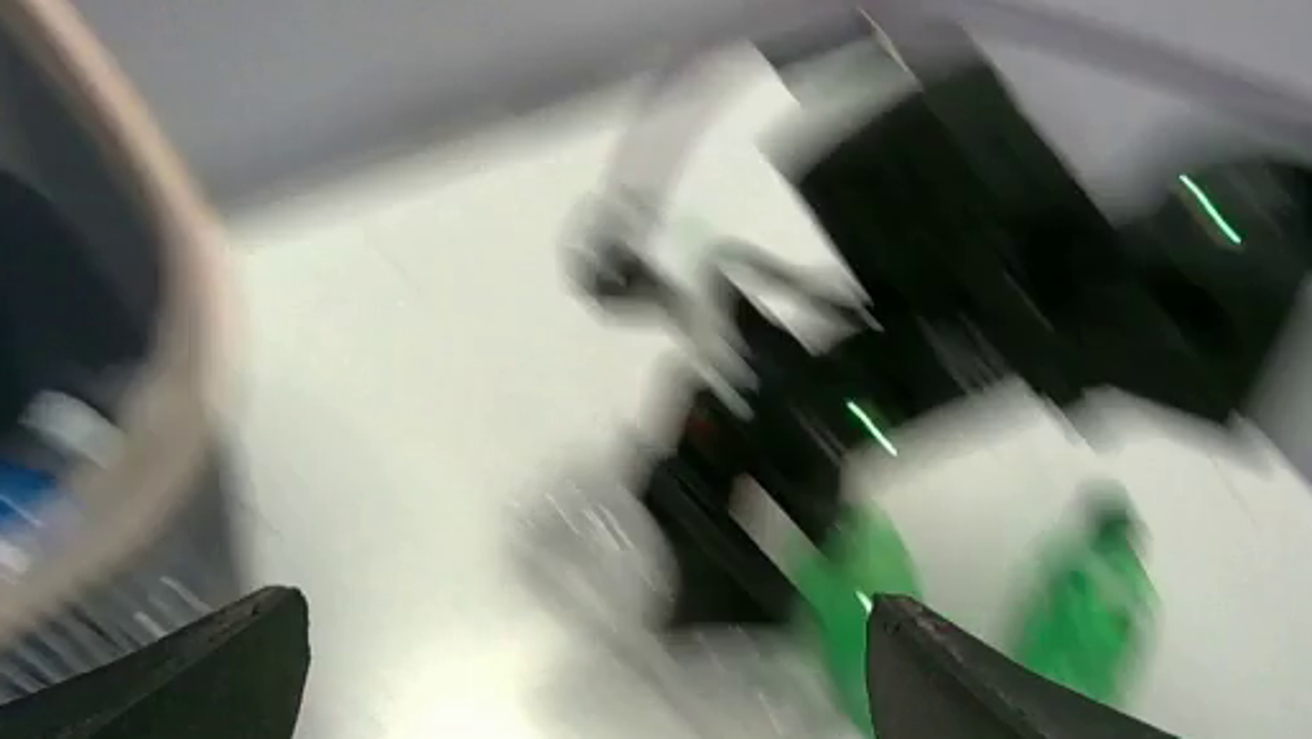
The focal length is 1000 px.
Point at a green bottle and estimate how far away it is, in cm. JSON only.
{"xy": [1086, 615], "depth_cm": 52.5}
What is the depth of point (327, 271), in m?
0.590
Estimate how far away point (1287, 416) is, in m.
0.690
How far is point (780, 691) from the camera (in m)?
0.528
